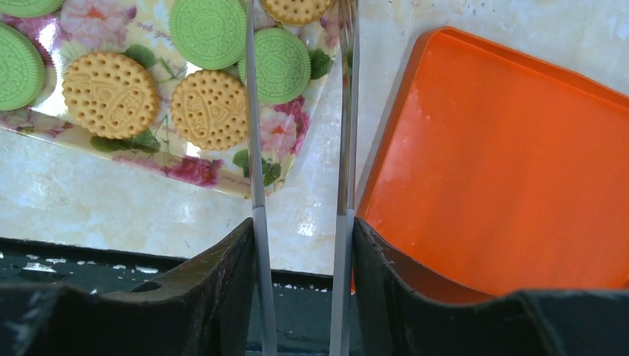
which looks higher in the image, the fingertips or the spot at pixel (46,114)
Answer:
the spot at pixel (46,114)
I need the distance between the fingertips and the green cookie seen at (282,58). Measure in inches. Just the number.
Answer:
4.1
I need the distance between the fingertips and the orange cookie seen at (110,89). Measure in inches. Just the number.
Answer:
5.3
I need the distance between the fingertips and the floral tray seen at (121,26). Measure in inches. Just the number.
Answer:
6.0
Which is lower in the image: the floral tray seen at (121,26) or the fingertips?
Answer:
the fingertips
